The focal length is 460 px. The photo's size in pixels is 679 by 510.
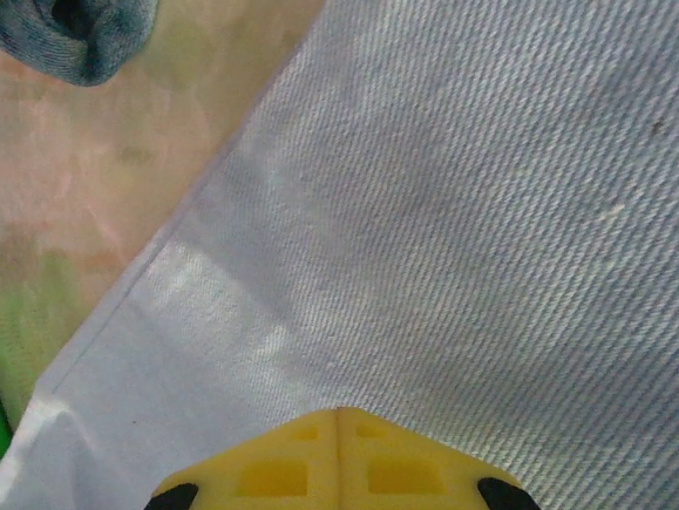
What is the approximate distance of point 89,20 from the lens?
137mm

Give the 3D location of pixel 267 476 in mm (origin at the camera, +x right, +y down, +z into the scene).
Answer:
(-11, 35, 72)

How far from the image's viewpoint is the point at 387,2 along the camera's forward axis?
0.085 metres

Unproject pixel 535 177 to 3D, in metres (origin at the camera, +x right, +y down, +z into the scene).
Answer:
(0.032, -0.013, 0.074)

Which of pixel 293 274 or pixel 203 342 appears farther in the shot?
pixel 203 342

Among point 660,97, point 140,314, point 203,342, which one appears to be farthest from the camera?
point 140,314

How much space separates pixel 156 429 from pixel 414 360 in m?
0.152

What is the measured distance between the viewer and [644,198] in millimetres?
65

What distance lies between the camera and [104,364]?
0.751 feet

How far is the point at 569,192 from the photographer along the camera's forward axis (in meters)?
0.071

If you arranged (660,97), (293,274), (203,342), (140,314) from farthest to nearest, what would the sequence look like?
(140,314) → (203,342) → (293,274) → (660,97)

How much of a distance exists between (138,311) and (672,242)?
0.591 feet

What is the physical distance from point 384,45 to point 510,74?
0.085 ft

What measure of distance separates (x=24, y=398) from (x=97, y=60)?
36.9 cm

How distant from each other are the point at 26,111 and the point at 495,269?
0.251 meters

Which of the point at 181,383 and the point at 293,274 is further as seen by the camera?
the point at 181,383

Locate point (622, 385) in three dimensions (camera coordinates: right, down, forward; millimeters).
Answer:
(44, 20, 72)

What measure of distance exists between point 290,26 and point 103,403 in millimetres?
225

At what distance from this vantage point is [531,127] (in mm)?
73

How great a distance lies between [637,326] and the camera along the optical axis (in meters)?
0.069

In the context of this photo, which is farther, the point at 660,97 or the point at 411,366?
the point at 411,366

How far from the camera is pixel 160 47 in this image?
0.447 feet

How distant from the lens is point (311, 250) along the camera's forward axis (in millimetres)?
112
